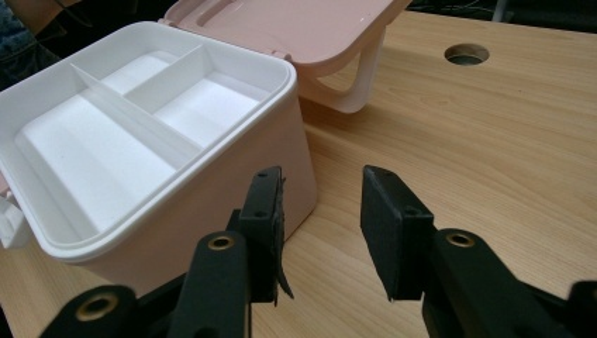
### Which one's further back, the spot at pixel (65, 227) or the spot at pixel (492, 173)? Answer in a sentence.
Comparing the spot at pixel (65, 227) with the spot at pixel (492, 173), the object at greater depth is the spot at pixel (492, 173).

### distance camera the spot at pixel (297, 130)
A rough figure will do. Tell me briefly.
The depth of the spot at pixel (297, 130) is 20 cm.

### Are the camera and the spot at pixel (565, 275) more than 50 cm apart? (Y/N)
N

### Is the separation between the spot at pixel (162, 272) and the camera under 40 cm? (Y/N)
Y

